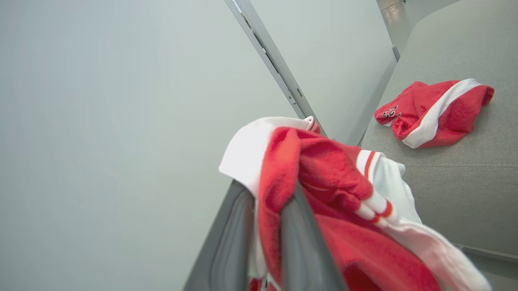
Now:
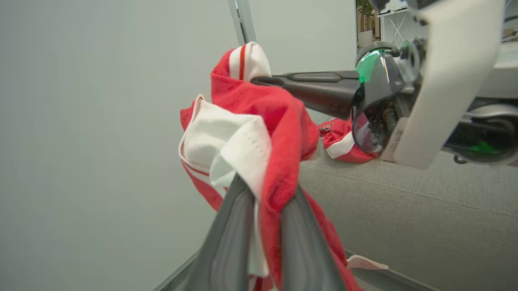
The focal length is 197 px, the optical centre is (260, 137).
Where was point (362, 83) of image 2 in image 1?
moved
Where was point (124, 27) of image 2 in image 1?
[150, 86]
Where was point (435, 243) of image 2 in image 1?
out of view
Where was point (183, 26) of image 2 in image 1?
[202, 61]
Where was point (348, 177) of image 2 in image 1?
[441, 166]
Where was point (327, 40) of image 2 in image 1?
[345, 11]
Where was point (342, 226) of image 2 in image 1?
[448, 222]
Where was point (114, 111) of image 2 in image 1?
[169, 169]
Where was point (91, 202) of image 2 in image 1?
[176, 260]
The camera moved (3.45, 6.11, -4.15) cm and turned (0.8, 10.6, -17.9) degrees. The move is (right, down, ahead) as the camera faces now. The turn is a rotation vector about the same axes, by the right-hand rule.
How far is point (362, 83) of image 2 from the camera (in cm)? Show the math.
Same point in image 1: it moved, so can't triangulate
Depth ≈ 14.2 cm
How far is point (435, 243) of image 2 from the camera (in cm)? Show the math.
Same point in image 1: out of view, so can't triangulate
Depth ≈ 35.9 cm
